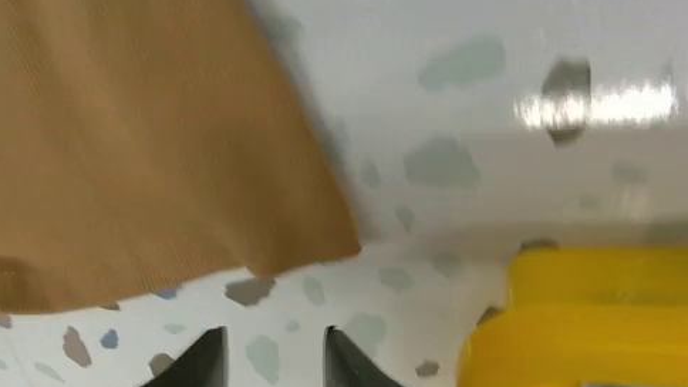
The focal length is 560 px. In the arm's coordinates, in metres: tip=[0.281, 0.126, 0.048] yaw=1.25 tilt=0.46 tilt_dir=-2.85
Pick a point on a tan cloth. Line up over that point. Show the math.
Tan cloth: at (60, 123)
Going straight down, the gripper lands at: (307, 274)
Error right in the image ≈ -0.078 m
Error up in the image ≈ 0.046 m
Image right, in the arm's axes = (cos(yaw), sin(yaw)) = (cos(1.25), sin(1.25)) = (0.315, 0.949)
Image up, in the arm's axes = (-sin(yaw), cos(yaw)) = (-0.949, 0.315)
Move = error right × image right + error up × image up = -0.078 × (0.315, 0.949) + 0.046 × (-0.949, 0.315) = (-0.068, -0.060) m
Target = tip + move = (0.281, 0.126) + (-0.068, -0.060) = (0.213, 0.066) m
Distance to move = √((-0.068)² + (-0.060)²) = 0.091 m
Lined up already (within 0.02 m)? 0.091 ≥ 0.02, so no
